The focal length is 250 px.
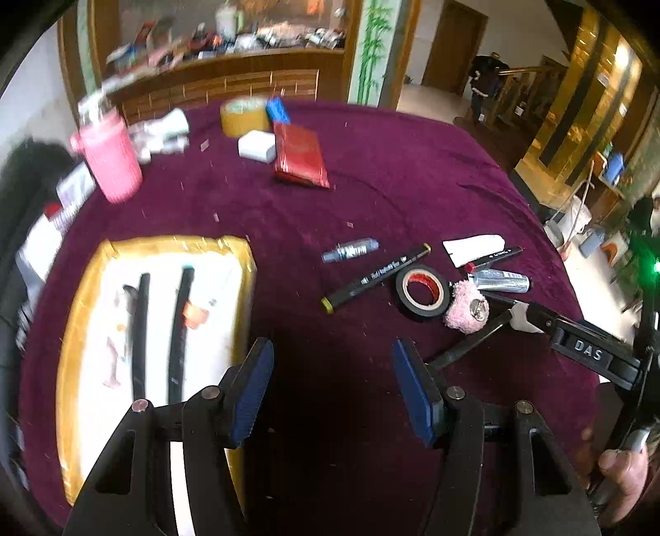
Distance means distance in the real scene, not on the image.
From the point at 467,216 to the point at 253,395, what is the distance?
14.88 inches

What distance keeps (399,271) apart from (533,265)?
256 millimetres

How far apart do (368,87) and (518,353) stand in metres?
1.327

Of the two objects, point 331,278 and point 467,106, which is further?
point 467,106

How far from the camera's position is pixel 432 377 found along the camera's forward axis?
3.34 inches

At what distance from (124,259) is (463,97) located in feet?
16.994

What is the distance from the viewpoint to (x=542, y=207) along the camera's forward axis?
1475 mm

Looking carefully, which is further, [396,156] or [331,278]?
[396,156]

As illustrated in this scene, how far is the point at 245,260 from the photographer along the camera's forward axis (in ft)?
0.667

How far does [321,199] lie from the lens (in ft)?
1.046

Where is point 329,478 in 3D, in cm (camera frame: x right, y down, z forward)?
(-0.1, 16.1, 15.9)

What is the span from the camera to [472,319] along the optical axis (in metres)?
0.223

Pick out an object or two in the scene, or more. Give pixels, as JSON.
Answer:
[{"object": "tray", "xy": [82, 297]}]

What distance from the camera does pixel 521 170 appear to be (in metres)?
1.581

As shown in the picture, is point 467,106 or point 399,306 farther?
point 467,106

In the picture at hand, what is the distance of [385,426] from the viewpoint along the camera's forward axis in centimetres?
18.7

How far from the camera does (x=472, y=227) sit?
329mm

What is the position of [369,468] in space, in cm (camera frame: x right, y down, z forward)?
(3.2, 15.7, 16.6)
